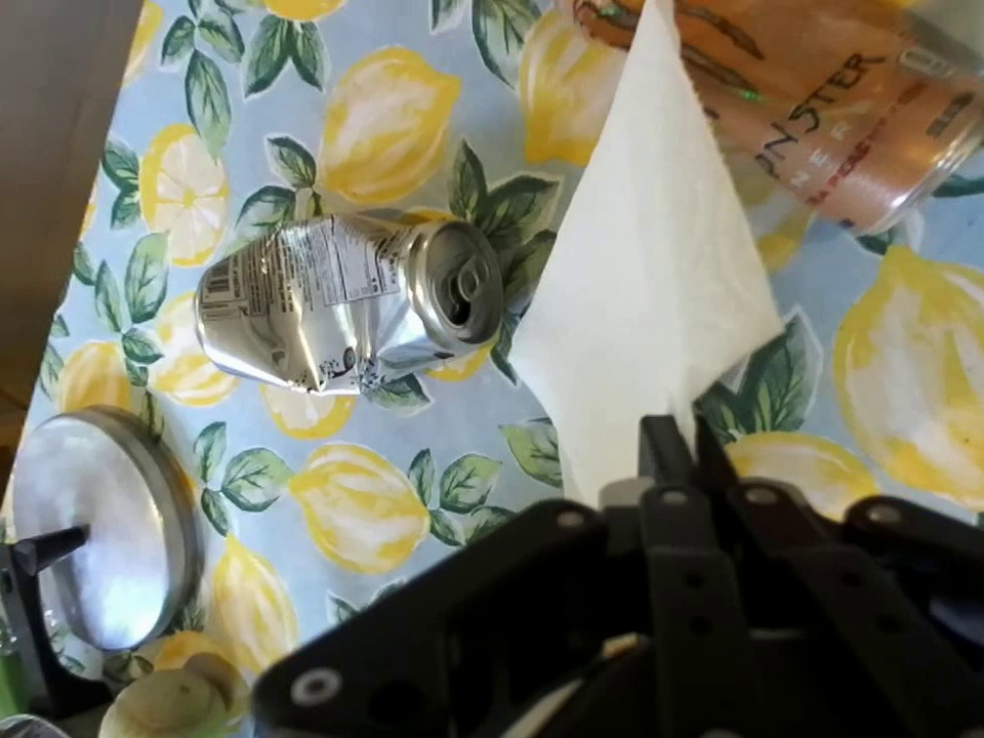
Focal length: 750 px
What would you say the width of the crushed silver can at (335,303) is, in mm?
approx. 84 millimeters
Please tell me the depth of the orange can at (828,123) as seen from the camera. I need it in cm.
approx. 22.7 centimeters
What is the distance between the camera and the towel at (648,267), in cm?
approx. 17.6 centimeters
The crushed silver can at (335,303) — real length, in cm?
approx. 15.1 centimeters
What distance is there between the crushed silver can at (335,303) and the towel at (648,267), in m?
approx. 0.212 meters
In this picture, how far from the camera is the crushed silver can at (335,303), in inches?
approx. 13.7 inches
